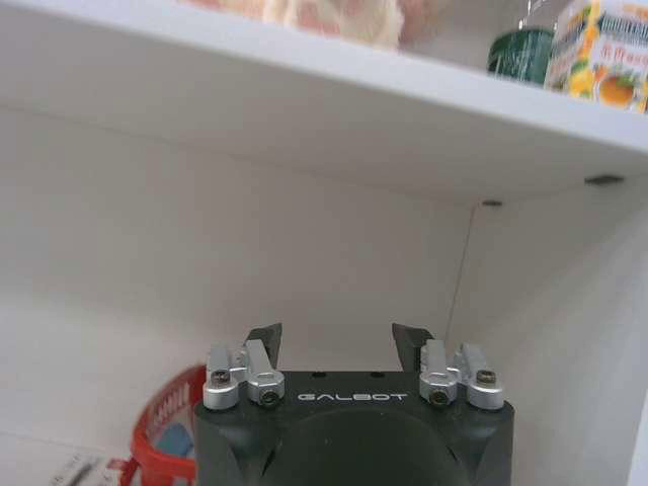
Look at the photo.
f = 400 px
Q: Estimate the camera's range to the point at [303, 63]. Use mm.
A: 173
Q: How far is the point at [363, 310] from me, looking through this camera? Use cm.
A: 43.4
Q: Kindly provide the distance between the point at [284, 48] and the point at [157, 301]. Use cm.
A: 33.4
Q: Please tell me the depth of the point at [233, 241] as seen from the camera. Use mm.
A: 426
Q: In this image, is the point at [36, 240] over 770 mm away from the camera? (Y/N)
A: N
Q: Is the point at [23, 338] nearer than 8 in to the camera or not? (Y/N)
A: N
